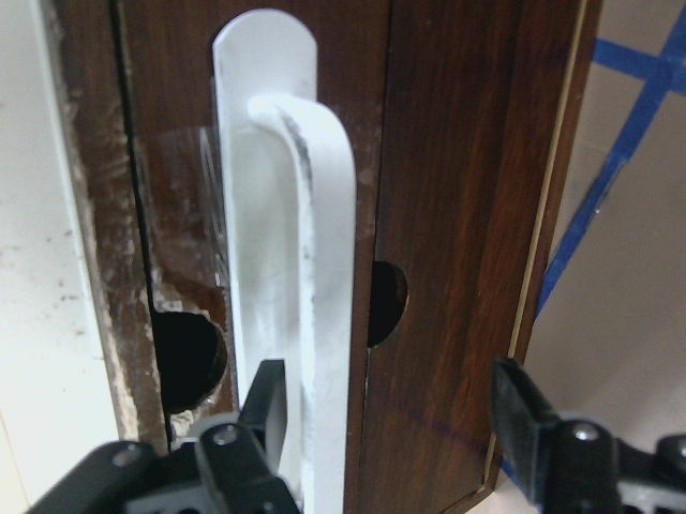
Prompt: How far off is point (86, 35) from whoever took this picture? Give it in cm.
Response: 11.0 centimetres

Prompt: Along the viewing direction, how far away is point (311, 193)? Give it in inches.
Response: 4.6 inches

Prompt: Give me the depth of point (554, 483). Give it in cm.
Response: 8.2 centimetres

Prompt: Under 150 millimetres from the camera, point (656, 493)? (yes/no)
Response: yes

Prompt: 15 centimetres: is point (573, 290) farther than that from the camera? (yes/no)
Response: yes

